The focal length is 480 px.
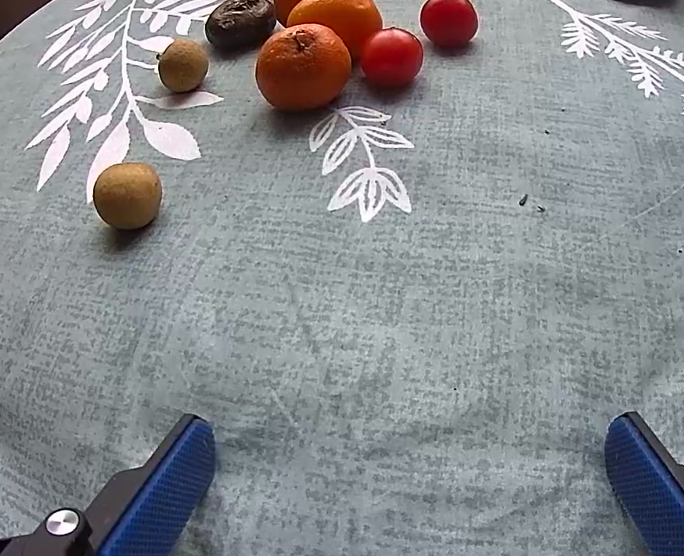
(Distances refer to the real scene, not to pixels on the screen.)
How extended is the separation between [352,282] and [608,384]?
0.077 m

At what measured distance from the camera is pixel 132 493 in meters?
0.080

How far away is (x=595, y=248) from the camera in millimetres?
136

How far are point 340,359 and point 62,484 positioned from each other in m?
0.091

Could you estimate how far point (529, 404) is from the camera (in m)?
0.109

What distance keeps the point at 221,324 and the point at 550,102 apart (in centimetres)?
15.7

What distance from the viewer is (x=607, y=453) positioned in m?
0.096

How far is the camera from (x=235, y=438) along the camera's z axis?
0.115 metres

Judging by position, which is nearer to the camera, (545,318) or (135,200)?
(545,318)

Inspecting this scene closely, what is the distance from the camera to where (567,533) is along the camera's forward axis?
0.289 ft

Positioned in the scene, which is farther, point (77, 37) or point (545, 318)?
point (77, 37)

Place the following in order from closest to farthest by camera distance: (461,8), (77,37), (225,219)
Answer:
(225,219) → (461,8) → (77,37)

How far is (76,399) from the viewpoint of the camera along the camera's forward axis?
127 millimetres

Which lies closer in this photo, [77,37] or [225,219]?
[225,219]

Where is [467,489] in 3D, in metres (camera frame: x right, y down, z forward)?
(0.027, 0.048, 0.098)

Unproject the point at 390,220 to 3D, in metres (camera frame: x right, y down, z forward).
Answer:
(0.016, -0.019, 0.154)

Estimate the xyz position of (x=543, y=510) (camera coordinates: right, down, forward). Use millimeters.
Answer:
(44, 53, 92)

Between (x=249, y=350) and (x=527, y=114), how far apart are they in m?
0.141

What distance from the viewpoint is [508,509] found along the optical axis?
0.094 meters

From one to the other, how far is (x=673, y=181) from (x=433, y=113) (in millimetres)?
99

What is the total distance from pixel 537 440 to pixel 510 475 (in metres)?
0.011

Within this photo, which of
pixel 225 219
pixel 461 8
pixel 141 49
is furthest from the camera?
pixel 141 49

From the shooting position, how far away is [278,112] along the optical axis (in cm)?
19.7
